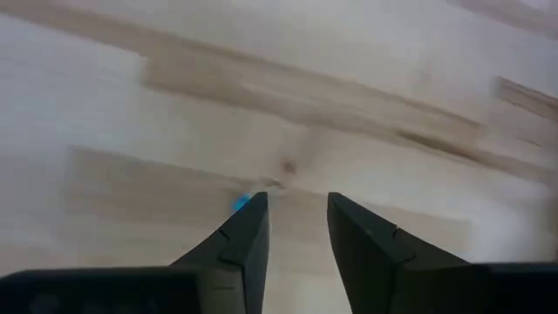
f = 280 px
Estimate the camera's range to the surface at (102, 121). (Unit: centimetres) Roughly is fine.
Estimated at 12 centimetres.
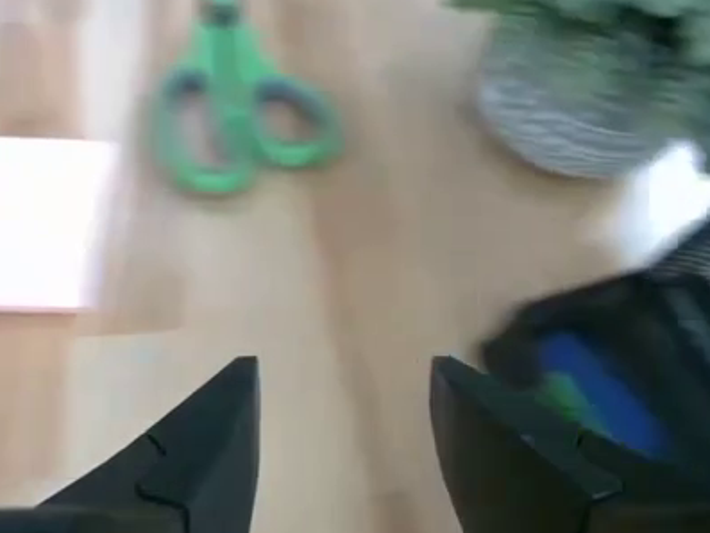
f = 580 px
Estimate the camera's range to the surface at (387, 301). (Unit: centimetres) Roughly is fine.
Estimated at 22 centimetres.
